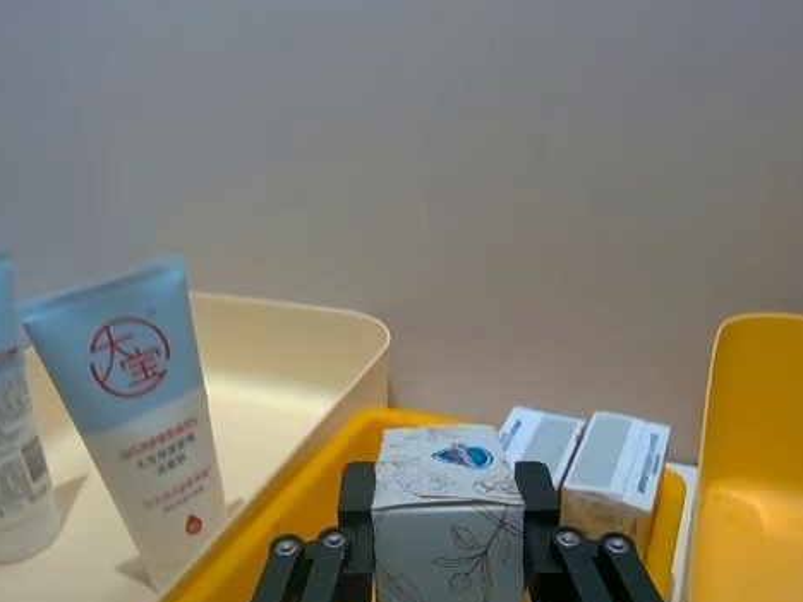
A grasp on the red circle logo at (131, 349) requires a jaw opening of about 3.6 centimeters.
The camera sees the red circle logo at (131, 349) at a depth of 31.8 centimeters.
